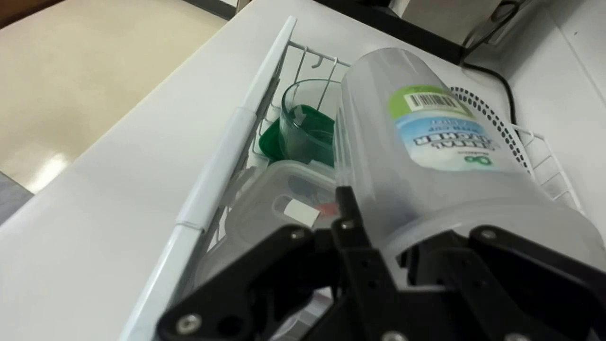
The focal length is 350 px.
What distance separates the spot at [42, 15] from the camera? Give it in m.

1.804 metres

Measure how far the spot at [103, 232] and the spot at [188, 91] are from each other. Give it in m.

0.238 metres

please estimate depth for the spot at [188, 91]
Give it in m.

0.498 metres

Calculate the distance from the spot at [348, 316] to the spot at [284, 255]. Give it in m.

0.029 metres

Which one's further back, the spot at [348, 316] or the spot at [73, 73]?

the spot at [73, 73]

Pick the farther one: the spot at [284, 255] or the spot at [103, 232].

the spot at [103, 232]

